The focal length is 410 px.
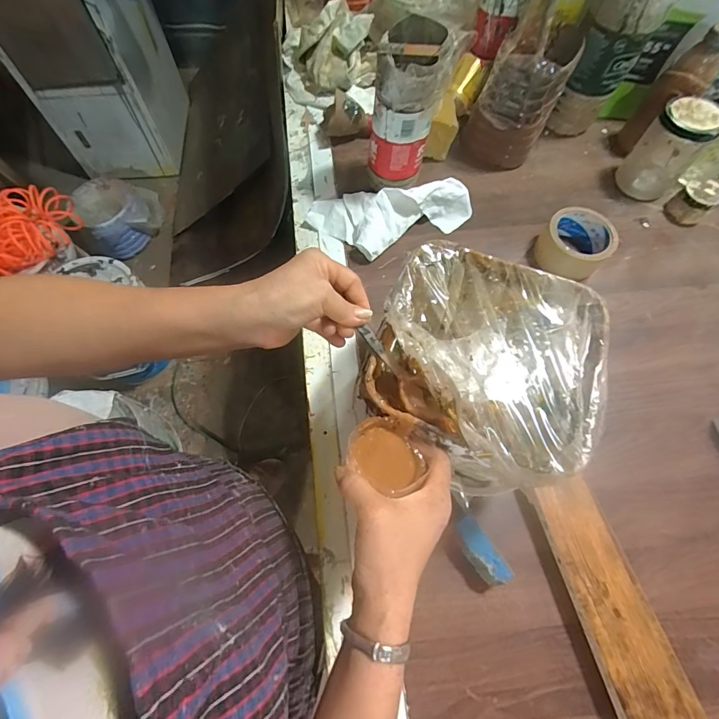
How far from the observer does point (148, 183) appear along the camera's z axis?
5.879 feet

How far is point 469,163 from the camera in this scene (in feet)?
2.38

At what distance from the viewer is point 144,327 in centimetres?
30.0

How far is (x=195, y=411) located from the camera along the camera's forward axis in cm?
143.7

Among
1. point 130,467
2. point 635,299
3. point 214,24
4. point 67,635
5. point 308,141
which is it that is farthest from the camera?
point 214,24

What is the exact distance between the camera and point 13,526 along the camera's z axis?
0.19m

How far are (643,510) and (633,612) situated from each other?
118 millimetres

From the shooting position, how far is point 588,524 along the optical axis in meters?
0.48

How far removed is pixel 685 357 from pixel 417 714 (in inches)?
22.01

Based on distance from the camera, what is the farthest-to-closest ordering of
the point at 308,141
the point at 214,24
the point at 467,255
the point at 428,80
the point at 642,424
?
1. the point at 214,24
2. the point at 308,141
3. the point at 642,424
4. the point at 428,80
5. the point at 467,255

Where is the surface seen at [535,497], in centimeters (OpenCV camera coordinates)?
(19.8, 15.4, 49.3)

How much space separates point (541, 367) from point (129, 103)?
1787 millimetres

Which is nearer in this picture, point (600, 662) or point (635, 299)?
point (600, 662)

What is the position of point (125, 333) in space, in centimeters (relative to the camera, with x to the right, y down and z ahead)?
(-18.1, -2.1, 29.9)

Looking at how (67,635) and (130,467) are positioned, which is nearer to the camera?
(67,635)

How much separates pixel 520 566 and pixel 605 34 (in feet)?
2.41

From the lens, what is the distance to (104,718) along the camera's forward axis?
175mm

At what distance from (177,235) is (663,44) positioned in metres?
1.64

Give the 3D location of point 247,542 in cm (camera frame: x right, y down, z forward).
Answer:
(-8.9, 14.0, 32.4)

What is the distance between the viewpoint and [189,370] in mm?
1482

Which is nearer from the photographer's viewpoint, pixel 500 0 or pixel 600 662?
pixel 600 662

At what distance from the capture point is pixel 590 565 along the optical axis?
1.528 feet

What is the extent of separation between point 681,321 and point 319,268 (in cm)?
57.4
